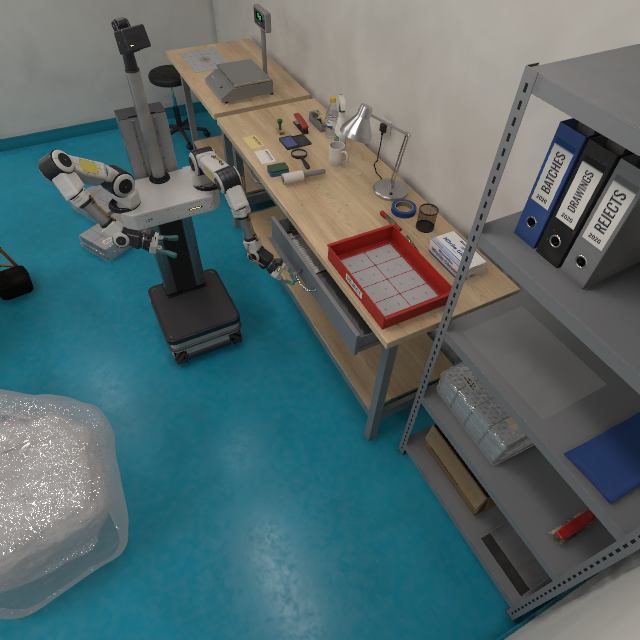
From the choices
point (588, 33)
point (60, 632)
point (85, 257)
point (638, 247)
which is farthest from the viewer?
point (85, 257)

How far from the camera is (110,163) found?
3.98 m

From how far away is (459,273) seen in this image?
57.93 inches

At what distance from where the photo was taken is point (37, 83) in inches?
151.12

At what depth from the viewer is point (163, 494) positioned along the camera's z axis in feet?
7.23

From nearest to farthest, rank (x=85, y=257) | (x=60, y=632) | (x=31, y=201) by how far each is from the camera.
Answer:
(x=60, y=632)
(x=85, y=257)
(x=31, y=201)

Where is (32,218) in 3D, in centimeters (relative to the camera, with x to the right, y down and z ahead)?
(-207.4, -73.2, 348.0)

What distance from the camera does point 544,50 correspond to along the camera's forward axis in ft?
4.86

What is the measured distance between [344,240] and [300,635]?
1551mm

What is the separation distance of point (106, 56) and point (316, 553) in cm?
404.4

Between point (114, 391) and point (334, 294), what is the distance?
134.4 centimetres

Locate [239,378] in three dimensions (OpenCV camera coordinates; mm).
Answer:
(-439, 319, 2629)

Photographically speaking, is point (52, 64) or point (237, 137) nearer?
point (237, 137)

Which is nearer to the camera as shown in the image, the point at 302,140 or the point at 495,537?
the point at 495,537

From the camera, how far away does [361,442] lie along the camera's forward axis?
7.878 feet

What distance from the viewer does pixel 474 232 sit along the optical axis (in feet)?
4.42

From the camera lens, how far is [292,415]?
8.168 feet

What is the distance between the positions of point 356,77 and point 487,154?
0.98 m

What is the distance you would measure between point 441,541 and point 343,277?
1.23 metres

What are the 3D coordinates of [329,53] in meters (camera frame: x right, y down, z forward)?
(0.052, -1.446, 2.618)

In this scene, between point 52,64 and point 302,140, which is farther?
point 52,64

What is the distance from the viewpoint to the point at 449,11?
69.54 inches

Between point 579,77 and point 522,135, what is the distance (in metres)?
0.69
